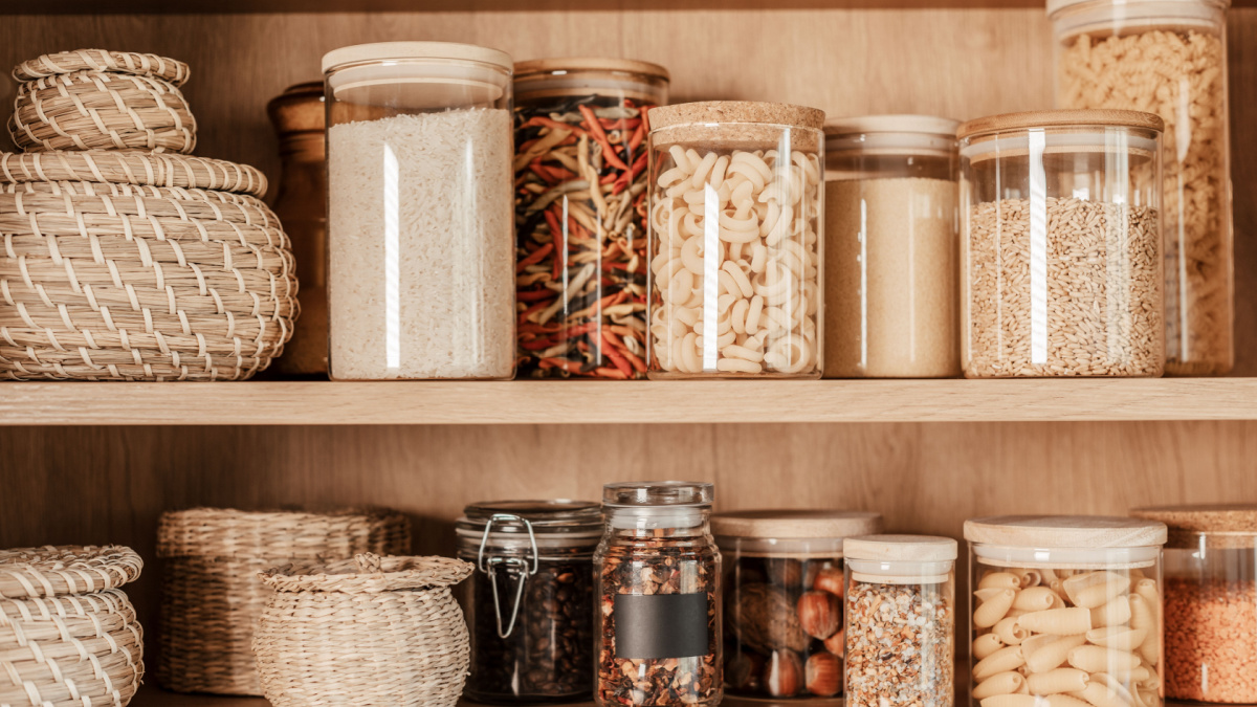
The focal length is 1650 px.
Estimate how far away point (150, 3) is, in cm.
105.3
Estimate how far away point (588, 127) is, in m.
0.951
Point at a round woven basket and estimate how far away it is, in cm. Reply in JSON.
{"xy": [235, 587], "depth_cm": 97.4}
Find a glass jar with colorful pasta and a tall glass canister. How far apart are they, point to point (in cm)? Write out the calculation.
Glass jar with colorful pasta: at (582, 214), depth ≈ 94.8 cm
Tall glass canister: at (419, 213), depth ≈ 88.0 cm
Difference in the image plane ≈ 8.5 cm
Depth difference = 94.8 − 88.0 = 6.8 cm
Straight-line distance = √(difference in the image plane² + depth difference²) = √(8.5² + 6.8²) = 10.9 cm
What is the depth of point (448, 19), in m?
1.075
